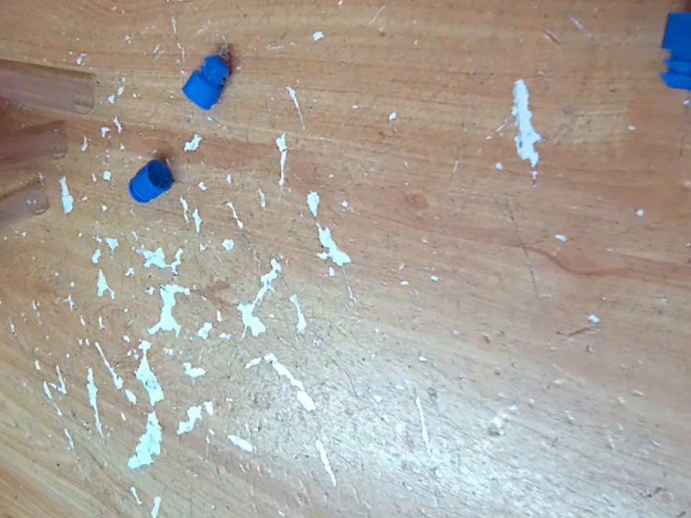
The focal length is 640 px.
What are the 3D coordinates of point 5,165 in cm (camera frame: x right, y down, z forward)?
(-21.2, -5.4, 36.6)

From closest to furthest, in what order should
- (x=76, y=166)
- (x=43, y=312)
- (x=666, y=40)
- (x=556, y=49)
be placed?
(x=666, y=40) → (x=556, y=49) → (x=76, y=166) → (x=43, y=312)

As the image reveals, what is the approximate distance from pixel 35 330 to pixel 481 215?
0.938 feet

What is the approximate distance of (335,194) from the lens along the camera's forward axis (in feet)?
0.89

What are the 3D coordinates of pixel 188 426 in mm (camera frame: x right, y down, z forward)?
(-84, 80, 329)

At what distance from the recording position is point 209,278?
0.31m

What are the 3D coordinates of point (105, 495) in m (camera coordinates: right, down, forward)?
(-0.143, 0.128, 0.367)

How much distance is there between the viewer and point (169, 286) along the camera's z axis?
1.060 ft

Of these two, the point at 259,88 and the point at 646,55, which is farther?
the point at 259,88

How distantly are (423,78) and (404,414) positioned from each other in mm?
126

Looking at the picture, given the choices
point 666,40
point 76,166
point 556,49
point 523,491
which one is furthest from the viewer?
point 76,166

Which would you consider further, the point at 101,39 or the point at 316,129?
the point at 101,39

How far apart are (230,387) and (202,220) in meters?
0.08

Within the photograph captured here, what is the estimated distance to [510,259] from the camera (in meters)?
0.24

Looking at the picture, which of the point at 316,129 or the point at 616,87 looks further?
the point at 316,129

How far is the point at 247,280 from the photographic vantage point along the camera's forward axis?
0.30 metres

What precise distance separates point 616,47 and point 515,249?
0.233ft

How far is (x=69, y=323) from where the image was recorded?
0.36 m

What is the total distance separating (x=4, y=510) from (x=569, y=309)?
38.7cm

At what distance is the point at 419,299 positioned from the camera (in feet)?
0.85

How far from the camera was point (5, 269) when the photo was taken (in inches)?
15.37

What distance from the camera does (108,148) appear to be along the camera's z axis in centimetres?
33.2

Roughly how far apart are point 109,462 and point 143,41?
222 mm
